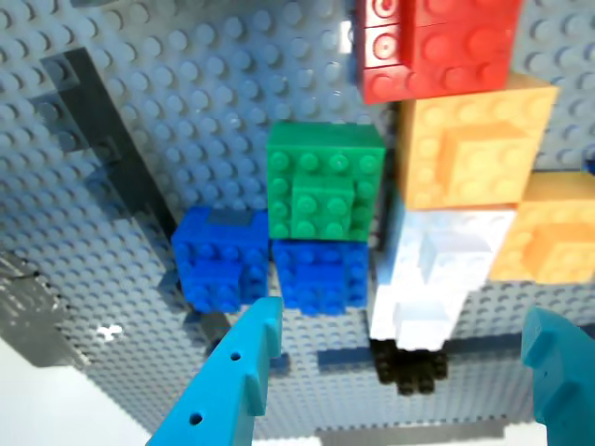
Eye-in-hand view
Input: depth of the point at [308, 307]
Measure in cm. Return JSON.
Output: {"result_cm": 10.5}
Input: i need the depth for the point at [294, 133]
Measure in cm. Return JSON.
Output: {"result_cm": 9.1}
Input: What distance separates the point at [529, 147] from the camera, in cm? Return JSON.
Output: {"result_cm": 7.3}
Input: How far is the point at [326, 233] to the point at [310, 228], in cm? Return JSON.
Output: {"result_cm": 0.5}
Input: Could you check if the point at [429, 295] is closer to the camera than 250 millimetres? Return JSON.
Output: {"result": true}
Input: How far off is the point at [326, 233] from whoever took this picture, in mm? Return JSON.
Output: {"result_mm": 88}
